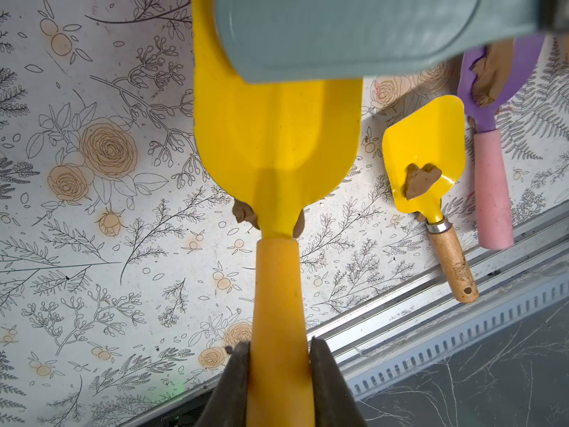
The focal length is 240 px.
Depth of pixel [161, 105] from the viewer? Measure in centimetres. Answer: Depth: 17.4 centimetres.
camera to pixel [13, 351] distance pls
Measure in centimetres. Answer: It's about 21.6 centimetres away.
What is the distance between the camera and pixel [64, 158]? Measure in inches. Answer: About 6.9 inches.
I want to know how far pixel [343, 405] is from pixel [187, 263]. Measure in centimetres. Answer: About 18.6 centimetres, straight-line.
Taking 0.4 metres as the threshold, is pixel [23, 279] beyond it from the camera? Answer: No.
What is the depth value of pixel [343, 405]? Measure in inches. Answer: I'd say 2.5 inches.
